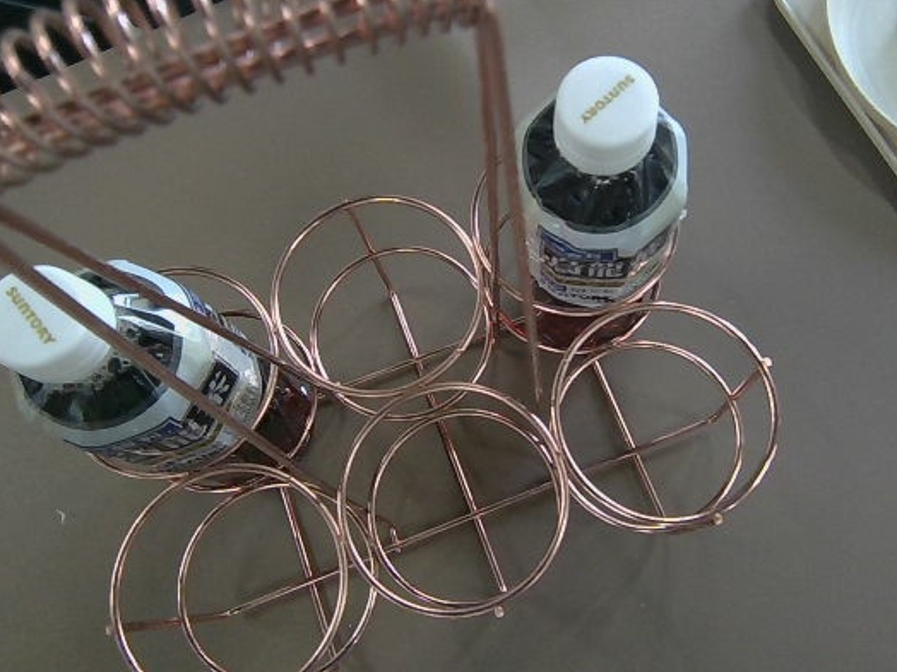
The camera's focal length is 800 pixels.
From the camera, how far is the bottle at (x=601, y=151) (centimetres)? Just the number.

23

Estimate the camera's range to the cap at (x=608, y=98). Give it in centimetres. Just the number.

23

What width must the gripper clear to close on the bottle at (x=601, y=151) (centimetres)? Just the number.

5

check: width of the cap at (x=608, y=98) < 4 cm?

Yes

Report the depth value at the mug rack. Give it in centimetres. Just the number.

12

